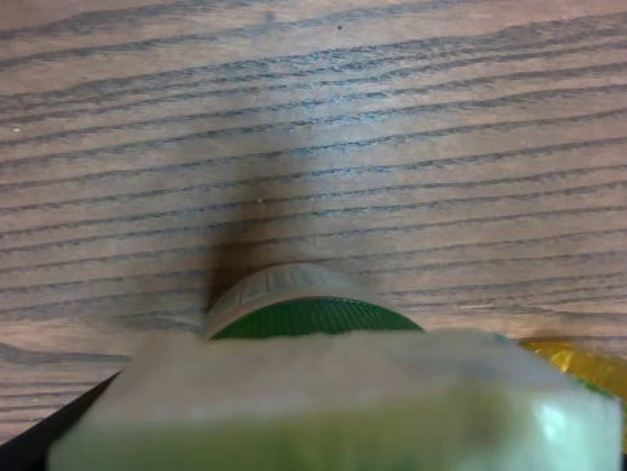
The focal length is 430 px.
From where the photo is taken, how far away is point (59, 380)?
0.481 feet

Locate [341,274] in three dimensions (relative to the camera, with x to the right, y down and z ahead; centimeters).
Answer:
(1.0, 1.4, 15.2)

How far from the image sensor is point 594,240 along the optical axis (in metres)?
0.16

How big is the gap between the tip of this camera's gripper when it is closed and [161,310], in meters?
0.07

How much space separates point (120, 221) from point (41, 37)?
0.06 meters

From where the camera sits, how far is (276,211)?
14.7 centimetres

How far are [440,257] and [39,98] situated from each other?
0.15m

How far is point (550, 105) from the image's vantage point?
0.15 meters

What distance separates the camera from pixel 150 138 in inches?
5.52

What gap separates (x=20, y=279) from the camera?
0.14 m

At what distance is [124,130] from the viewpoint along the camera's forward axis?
13.9 centimetres

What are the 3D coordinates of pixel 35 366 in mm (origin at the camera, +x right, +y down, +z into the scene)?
(-96, 46, 145)

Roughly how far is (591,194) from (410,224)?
0.230ft

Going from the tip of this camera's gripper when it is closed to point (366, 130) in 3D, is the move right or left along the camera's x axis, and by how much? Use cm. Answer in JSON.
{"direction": "right", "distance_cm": 2.0}

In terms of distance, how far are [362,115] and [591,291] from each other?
111 mm

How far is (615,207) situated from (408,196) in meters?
0.08

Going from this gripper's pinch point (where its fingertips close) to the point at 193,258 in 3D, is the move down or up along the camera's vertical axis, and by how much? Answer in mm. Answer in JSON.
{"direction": "up", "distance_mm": 26}

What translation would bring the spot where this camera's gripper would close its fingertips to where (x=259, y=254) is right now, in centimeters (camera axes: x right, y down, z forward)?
(-1.7, -2.7, 5.3)

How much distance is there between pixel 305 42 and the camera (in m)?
0.14

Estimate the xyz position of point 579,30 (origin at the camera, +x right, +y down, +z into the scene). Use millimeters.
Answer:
(94, -73, 150)

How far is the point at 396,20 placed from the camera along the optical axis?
0.14m

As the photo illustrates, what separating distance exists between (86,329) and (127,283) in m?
0.02
